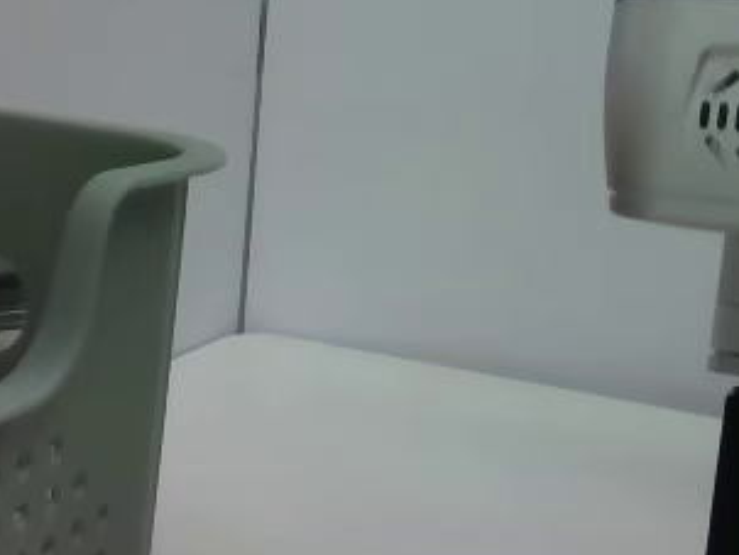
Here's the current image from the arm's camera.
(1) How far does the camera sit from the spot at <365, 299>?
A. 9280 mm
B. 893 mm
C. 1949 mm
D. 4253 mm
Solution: B
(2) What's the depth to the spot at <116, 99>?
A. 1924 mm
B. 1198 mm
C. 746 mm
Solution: C
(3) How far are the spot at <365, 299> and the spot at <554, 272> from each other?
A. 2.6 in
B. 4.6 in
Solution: B
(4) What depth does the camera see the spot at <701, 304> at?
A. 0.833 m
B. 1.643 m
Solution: A
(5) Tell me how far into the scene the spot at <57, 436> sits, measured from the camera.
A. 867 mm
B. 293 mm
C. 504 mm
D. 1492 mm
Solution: B
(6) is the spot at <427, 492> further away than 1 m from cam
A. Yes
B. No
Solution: B
